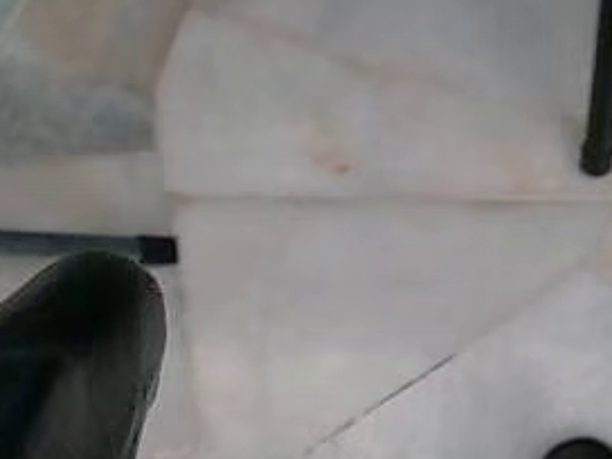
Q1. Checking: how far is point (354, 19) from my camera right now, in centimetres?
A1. 70.4 centimetres

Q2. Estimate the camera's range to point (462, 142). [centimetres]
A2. 66.8 centimetres

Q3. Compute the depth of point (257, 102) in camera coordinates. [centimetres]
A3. 71.1 centimetres

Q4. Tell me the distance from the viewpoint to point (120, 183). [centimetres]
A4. 72.7 centimetres

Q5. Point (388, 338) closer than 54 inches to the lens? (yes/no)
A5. yes

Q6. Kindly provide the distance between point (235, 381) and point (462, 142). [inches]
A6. 9.6 inches

